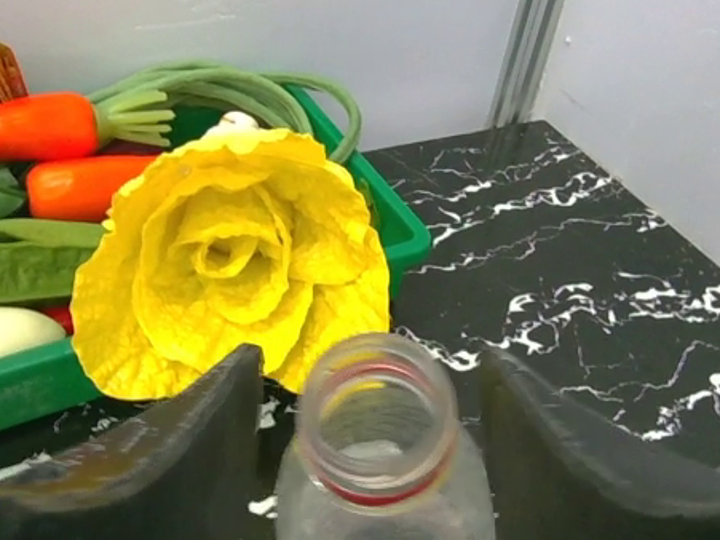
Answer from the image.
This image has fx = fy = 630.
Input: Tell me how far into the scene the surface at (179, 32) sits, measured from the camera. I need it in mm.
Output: 492 mm.
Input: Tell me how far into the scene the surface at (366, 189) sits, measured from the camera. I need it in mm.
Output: 438 mm.
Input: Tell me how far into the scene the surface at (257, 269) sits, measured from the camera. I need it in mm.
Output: 305 mm.
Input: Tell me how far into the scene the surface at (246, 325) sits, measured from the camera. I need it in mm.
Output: 307 mm.
